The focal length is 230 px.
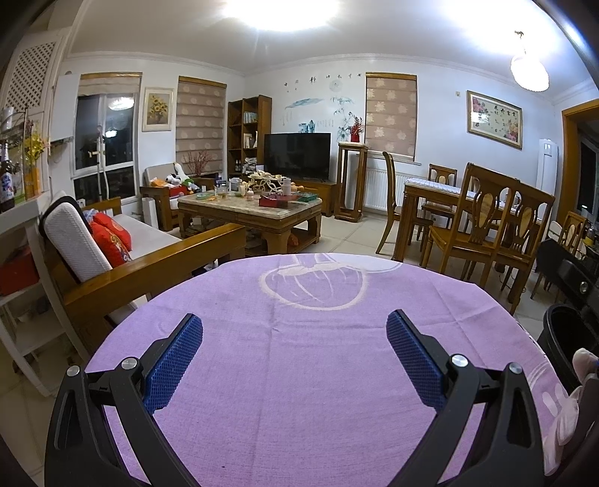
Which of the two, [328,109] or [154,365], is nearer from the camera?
[154,365]

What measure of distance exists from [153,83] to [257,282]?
12.539 ft

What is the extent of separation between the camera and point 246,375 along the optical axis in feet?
0.623

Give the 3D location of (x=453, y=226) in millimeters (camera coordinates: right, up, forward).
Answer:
(1002, 157, 1206)

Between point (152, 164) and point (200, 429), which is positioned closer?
point (200, 429)

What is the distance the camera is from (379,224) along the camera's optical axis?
3.079m

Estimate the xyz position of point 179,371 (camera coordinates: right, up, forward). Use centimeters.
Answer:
(-5.3, -5.5, 8.6)

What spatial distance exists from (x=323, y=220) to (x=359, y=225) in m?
0.499

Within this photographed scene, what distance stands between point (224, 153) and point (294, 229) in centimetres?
265.3

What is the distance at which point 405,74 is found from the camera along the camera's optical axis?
2403mm

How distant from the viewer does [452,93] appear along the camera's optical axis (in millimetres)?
2169

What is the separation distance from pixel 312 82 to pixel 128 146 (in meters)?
3.081

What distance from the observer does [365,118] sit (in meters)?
3.001

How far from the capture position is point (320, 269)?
385 mm

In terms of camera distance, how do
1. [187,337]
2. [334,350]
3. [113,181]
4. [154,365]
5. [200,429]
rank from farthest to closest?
[113,181]
[334,350]
[200,429]
[187,337]
[154,365]

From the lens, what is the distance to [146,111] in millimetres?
2403

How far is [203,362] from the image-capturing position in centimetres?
19.5

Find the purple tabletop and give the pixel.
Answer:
(299, 374)
